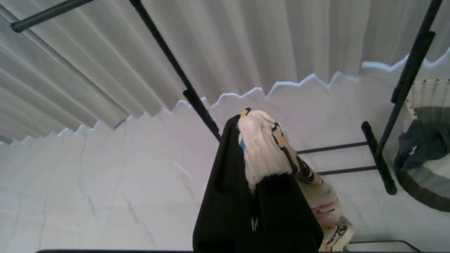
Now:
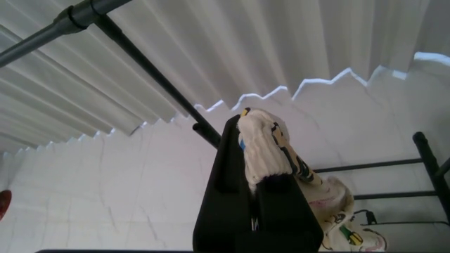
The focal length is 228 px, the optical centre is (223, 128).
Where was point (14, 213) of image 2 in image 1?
out of view
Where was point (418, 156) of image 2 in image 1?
[365, 140]
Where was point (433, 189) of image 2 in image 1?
[374, 164]
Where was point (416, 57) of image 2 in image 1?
[364, 65]
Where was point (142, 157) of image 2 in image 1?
[126, 149]
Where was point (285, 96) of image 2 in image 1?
[259, 95]
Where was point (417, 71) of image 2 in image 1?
[365, 76]
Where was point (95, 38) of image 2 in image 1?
[95, 30]
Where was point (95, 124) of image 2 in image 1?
[81, 117]
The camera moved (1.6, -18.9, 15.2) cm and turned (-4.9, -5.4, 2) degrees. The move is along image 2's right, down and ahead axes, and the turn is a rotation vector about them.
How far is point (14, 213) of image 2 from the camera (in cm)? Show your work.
Same point in image 1: out of view, so can't triangulate
Depth by eye ≈ 205.8 cm
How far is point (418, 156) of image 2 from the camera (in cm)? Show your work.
Same point in image 1: (365, 140)
Lens distortion: small
Corrected for the turn = (365, 140) rotated by (4.9, 5.4, -2) degrees = (397, 115)
Parallax in y = 115 - 156 = -41 px
Pixels from centre = 115 - 128 = -13 px
Depth = (focal length * move down - pixels from centre * move ahead) / parallax = (228 * (-18.9) - (-13) * 15.2) / (-41) = (-4309.2 - (-197.6)) / (-41) = -4111.6 / (-41) = 100.3 cm
